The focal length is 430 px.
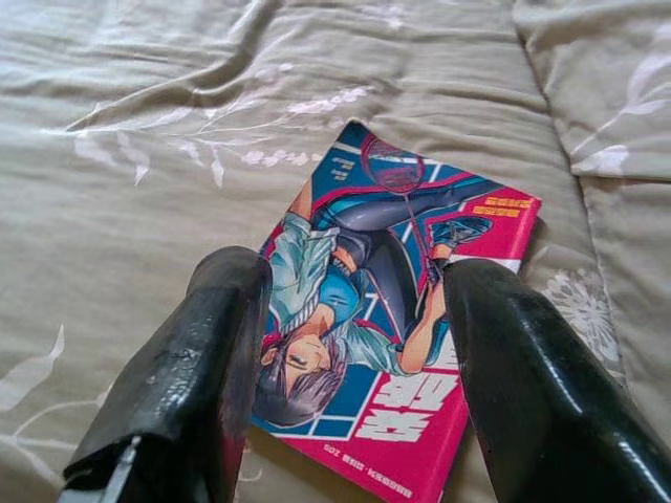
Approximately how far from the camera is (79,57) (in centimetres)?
38.4

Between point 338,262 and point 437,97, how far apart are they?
0.19 metres

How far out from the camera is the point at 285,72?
38.0 cm

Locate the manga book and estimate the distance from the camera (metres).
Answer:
(394, 313), 0.250 metres

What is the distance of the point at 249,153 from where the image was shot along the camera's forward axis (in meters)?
0.33

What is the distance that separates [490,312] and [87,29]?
0.47 metres

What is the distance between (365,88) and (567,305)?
23.9cm

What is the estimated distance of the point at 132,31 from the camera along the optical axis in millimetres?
403

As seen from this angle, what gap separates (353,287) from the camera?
258 mm

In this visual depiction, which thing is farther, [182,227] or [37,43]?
[37,43]

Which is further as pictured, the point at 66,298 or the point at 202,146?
the point at 202,146

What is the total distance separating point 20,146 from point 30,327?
0.16m

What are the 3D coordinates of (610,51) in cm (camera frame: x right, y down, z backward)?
(19.2, -13.3, -28.3)

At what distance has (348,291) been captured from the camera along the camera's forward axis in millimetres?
257

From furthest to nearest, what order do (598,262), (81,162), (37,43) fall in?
(37,43) → (81,162) → (598,262)

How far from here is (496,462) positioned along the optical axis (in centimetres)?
7.6

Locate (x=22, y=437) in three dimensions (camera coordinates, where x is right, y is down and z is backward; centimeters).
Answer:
(-16.8, 10.5, -23.0)

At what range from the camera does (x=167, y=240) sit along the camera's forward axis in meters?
0.29
